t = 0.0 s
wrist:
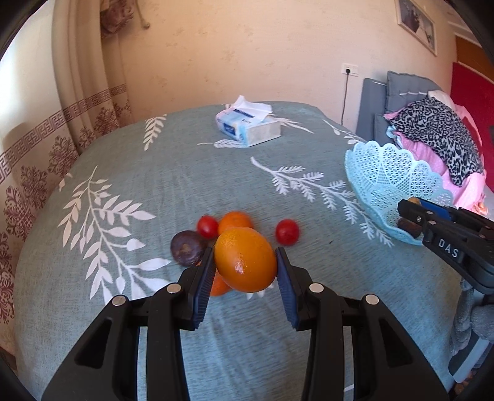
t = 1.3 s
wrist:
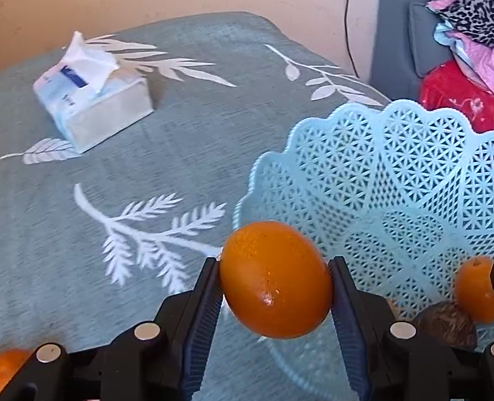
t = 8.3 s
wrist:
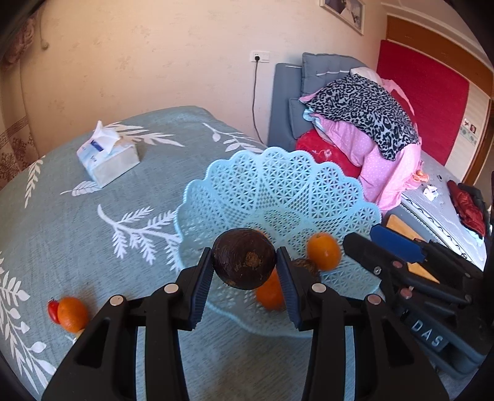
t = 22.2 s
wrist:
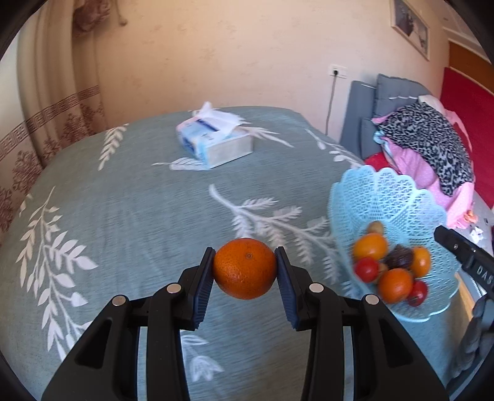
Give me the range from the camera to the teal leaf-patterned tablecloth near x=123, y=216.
9 inches.

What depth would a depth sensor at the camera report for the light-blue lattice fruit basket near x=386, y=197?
9 inches.

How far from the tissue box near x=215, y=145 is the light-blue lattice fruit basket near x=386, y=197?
11 inches.

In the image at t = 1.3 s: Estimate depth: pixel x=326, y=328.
7 inches.

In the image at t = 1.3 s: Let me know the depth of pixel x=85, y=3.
33 inches.

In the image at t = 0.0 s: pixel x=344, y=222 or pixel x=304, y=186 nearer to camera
Pixel x=344, y=222.

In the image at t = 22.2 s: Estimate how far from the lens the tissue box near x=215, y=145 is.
11 inches.

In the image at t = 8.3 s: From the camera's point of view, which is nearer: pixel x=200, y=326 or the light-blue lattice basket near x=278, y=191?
Pixel x=200, y=326.

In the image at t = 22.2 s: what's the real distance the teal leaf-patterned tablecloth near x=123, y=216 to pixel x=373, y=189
14 inches.

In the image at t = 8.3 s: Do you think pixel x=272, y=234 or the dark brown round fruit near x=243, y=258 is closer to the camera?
The dark brown round fruit near x=243, y=258.

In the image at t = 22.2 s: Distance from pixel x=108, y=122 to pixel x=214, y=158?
38 inches.

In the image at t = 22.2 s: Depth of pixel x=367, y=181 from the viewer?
9 inches.

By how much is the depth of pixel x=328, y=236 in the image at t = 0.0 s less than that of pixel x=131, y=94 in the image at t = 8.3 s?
22 inches.

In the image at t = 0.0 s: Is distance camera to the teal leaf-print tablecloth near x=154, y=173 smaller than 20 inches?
Yes.

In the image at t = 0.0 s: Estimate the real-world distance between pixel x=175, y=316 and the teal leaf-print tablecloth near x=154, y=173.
12 inches.

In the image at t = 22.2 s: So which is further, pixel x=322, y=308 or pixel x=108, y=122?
Pixel x=108, y=122.

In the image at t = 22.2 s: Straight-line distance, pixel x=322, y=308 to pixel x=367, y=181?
9 inches.

